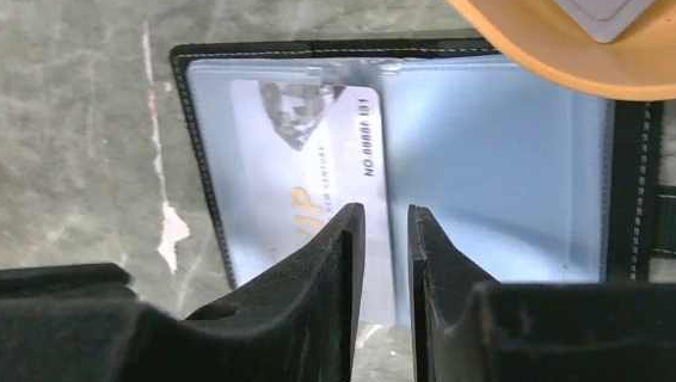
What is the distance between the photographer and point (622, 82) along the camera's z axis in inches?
3.43

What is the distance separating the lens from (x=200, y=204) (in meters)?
0.225

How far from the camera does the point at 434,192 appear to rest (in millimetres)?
158

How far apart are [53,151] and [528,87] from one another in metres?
0.225

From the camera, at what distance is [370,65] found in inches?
6.06

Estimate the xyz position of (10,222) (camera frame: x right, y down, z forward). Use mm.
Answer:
(-178, 16, 309)

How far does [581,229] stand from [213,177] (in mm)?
133

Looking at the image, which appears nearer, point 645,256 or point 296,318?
point 296,318

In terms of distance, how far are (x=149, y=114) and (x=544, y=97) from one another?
15.6 centimetres

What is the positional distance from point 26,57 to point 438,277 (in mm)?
228

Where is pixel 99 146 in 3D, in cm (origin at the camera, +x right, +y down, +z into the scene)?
(-10.4, -2.0, 24.3)

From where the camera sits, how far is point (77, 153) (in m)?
0.253

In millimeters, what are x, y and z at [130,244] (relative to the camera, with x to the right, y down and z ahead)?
(-97, 25, 261)

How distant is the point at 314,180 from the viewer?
0.580 ft

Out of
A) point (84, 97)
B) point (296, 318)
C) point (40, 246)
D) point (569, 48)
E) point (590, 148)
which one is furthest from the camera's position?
point (40, 246)

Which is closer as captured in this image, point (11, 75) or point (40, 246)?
point (11, 75)

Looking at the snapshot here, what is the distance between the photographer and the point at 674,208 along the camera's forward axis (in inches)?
5.03

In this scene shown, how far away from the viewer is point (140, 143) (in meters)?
0.228

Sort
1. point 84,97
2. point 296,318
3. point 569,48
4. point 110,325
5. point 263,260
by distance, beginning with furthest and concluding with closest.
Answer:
point 84,97
point 263,260
point 569,48
point 296,318
point 110,325

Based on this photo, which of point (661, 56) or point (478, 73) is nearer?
point (661, 56)

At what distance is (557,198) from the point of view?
140 millimetres

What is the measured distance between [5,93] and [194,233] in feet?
0.385

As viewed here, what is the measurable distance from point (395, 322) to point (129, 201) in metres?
0.134
